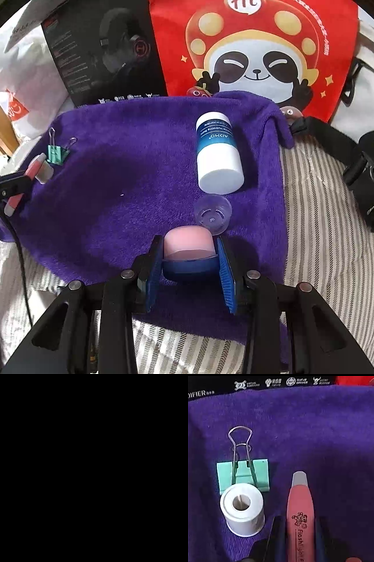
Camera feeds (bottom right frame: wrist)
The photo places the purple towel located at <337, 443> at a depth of 0.212 m.
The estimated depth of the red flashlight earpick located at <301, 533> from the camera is 0.113 m.
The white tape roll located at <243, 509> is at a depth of 0.144 m.
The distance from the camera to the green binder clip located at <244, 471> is 0.165 m.
